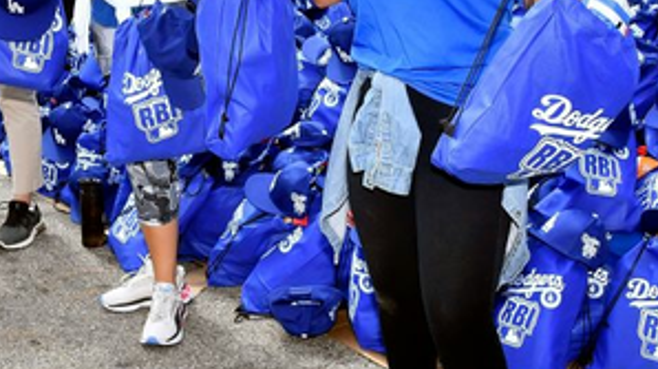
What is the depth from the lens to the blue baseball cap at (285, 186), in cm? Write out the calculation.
Opposite edges: (243, 188), (315, 188)
True size parallel to the image plane ≈ 24.9 cm
Size in pixels = 315 - 243 = 72 px
Focal length ≈ 1170 px
Depth = focal length · true size / size in pixels = 1170 · 24.9 / 72 = 404.6 cm
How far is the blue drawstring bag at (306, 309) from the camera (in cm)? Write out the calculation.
Opposite edges: (268, 308), (339, 308)
True size parallel to the image plane ≈ 23.7 cm
Size in pixels = 339 - 268 = 71 px
Depth = focal length · true size / size in pixels = 1170 · 23.7 / 71 = 390.5 cm
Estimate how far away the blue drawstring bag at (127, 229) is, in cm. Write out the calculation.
Opposite edges: (126, 196), (145, 263)
True size parallel to the image plane ≈ 26.5 cm
Size in pixels = √((145 - 126)² + (263 - 196)²) = 70 px
Depth = focal length · true size / size in pixels = 1170 · 26.5 / 70 = 442.9 cm
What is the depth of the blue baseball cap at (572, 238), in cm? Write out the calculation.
Opposite edges: (531, 212), (606, 250)
True size parallel to the image plane ≈ 24.5 cm
Size in pixels = √((606 - 531)² + (250 - 212)²) = 84 px
Depth = focal length · true size / size in pixels = 1170 · 24.5 / 84 = 341.2 cm
